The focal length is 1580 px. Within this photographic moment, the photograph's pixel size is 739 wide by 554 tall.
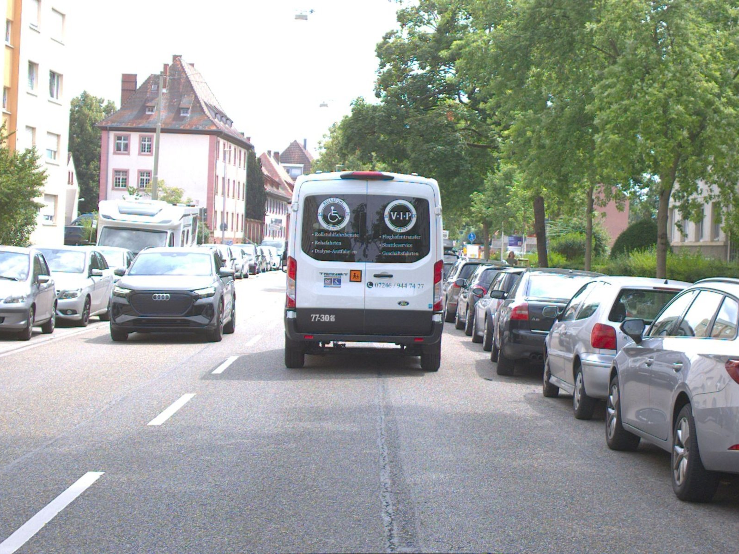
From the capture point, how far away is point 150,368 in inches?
832

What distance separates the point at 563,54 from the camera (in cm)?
3732

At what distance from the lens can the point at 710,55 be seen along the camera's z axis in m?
34.2

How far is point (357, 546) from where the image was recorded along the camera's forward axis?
319 inches

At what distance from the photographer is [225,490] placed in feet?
33.3

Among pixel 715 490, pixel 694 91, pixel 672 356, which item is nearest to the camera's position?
pixel 715 490

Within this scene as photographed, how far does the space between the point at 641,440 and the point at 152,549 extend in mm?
5589

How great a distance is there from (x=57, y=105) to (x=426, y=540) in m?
63.7

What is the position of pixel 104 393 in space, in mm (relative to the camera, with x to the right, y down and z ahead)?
(-2901, 1265, 17342)

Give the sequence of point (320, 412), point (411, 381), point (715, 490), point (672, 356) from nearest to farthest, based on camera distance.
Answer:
point (715, 490), point (672, 356), point (320, 412), point (411, 381)

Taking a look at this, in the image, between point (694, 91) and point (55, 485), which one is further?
point (694, 91)

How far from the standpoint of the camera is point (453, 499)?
9733mm

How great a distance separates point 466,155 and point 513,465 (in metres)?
46.7

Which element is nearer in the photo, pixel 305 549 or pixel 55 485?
pixel 305 549

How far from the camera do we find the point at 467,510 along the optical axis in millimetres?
9319

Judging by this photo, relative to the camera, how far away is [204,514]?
9.09m

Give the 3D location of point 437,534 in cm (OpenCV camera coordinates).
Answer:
(37, 137, 851)

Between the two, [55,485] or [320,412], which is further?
[320,412]

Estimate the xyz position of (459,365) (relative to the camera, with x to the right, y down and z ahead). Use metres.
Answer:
(1.27, 1.24, 22.20)

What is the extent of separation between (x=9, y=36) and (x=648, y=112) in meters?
35.5

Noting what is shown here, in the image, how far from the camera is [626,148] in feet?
109

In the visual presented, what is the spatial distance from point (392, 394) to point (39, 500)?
26.2 feet

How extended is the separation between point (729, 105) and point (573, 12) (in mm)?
5110
